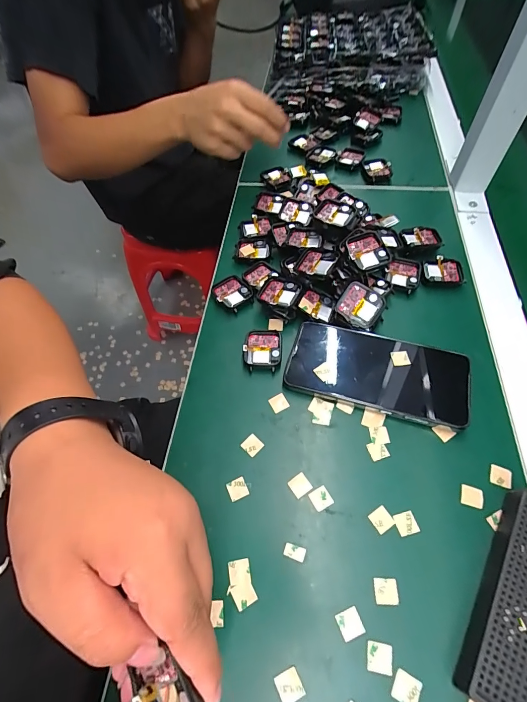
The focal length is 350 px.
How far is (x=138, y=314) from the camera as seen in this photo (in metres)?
1.32

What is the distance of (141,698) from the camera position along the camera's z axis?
0.563 feet

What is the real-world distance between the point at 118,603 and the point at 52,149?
0.70 metres

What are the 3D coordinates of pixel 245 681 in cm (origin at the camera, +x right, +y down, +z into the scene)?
(-1.2, 21.5, 22.8)

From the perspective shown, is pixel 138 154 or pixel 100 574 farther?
pixel 138 154

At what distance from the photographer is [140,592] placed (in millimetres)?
152

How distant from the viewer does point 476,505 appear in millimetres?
274

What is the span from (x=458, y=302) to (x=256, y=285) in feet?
0.73

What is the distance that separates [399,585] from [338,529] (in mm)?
53

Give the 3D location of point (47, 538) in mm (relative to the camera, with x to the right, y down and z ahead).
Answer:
(-95, 83, 154)

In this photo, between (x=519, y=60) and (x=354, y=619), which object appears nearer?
(x=354, y=619)

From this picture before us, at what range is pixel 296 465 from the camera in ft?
0.98

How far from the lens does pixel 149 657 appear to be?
0.535 feet

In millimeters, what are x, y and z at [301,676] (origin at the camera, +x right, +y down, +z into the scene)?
(24, 211, 227)

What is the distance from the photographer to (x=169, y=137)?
492mm

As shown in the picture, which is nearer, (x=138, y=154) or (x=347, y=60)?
(x=138, y=154)

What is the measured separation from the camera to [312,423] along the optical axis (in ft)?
1.04

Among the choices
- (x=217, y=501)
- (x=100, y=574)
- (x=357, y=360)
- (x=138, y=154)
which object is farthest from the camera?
(x=138, y=154)

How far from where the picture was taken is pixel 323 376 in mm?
332

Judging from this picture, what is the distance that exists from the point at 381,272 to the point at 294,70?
1.596 feet

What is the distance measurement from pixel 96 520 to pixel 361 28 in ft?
3.05

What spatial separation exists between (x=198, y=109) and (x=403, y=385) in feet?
1.39

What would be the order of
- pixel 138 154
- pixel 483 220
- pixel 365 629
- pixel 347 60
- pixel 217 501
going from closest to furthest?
pixel 365 629
pixel 217 501
pixel 483 220
pixel 138 154
pixel 347 60
